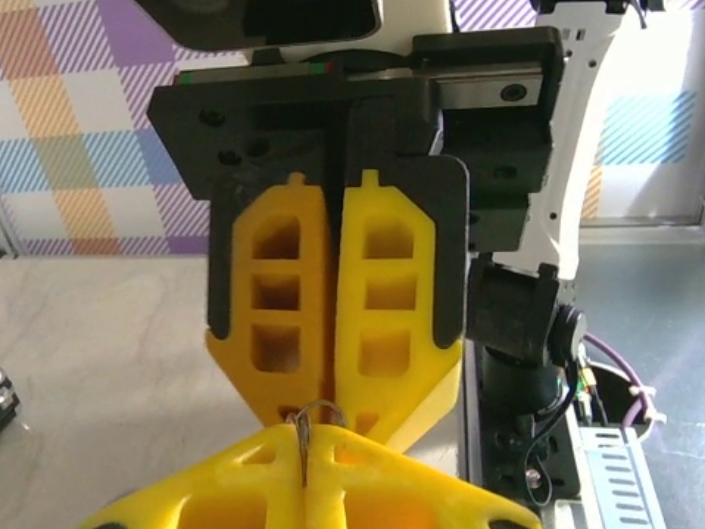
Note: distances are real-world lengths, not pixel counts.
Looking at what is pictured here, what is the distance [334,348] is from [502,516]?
0.063 meters

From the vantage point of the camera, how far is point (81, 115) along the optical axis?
786 mm

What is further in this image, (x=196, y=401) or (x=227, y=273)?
(x=196, y=401)

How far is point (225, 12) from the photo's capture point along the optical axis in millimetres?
104

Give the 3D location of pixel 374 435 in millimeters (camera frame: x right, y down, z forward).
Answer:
(4, 34, 117)

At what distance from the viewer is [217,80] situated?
137 millimetres

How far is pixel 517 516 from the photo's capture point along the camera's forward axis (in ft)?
0.222

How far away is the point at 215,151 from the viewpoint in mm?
145

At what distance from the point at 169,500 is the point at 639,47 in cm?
72.4

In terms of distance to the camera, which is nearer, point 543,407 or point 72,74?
point 543,407

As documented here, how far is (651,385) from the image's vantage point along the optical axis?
538 millimetres

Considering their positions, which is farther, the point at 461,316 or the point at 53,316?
the point at 53,316

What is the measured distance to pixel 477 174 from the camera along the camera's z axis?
6.18 inches

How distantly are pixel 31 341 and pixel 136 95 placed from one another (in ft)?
1.148

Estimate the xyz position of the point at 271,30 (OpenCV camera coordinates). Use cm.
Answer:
(-1.6, -4.6, 11.2)

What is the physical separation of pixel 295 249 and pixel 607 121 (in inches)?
26.34

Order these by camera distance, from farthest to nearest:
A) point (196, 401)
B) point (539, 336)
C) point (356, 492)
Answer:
1. point (196, 401)
2. point (539, 336)
3. point (356, 492)

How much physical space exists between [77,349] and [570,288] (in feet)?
1.728

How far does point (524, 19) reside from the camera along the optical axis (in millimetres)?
633

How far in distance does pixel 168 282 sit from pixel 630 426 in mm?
543

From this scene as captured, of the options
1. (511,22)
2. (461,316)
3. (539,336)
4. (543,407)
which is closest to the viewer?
(461,316)

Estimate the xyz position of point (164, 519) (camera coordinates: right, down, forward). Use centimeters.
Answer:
(-2.1, 2.9, 6.4)

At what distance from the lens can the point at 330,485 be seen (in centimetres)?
7.2
